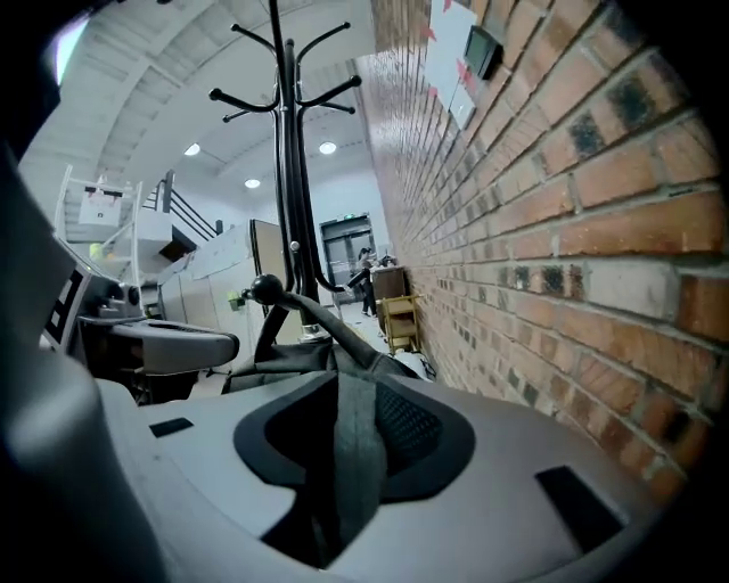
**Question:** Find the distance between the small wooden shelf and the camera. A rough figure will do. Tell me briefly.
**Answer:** Around 185 cm.

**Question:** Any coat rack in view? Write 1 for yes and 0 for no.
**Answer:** 1

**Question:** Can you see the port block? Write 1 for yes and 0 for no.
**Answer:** 0

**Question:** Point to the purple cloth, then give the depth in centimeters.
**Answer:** I can't find the purple cloth in this picture.

